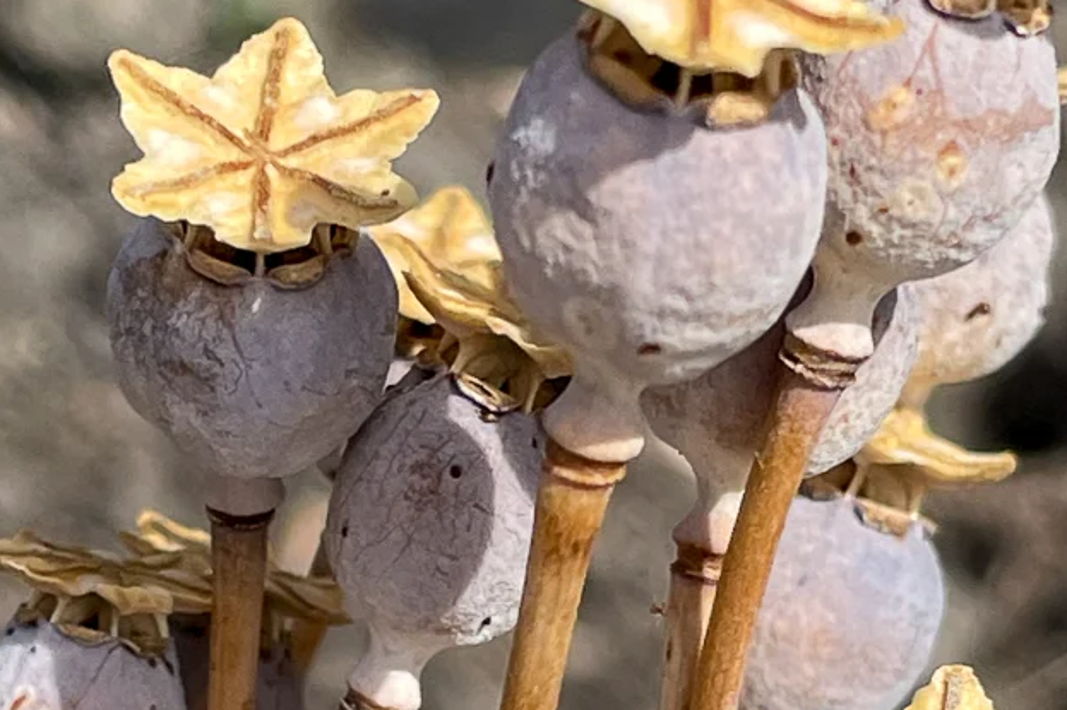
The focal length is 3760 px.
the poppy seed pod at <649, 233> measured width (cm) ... 2
